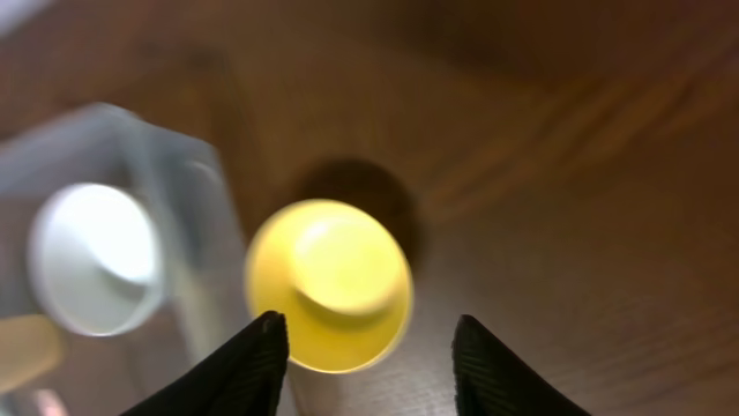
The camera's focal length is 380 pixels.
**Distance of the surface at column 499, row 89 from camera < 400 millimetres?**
Yep.

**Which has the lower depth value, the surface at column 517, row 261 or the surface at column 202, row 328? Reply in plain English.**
The surface at column 517, row 261 is closer.

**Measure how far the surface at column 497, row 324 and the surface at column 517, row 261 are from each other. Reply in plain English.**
Around 48 millimetres, point to point.

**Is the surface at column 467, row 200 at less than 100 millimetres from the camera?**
Nope.

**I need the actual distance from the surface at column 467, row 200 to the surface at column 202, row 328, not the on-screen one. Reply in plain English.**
Estimated: 254 millimetres.

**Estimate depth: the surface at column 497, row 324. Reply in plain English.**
268 millimetres or so.

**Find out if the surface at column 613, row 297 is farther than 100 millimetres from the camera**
Yep.

